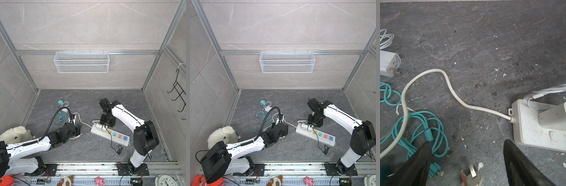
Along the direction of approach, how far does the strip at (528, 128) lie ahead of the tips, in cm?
7.6
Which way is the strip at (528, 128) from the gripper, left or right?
right
